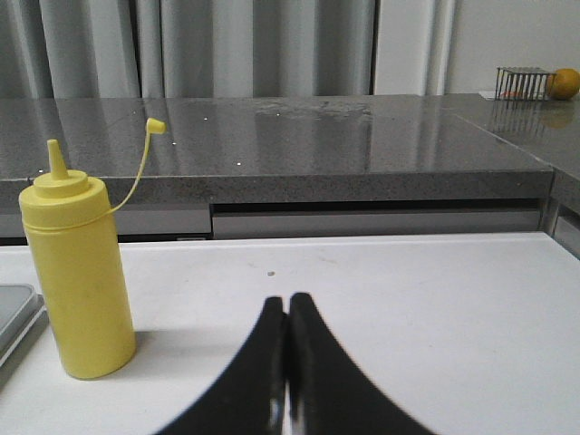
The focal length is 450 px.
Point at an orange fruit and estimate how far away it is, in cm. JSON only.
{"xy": [565, 83], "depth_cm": 100.9}
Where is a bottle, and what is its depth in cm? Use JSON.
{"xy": [67, 217], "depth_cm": 32.2}
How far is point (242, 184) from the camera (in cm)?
58.1
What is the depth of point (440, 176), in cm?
58.1
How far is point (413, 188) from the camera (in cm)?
58.7
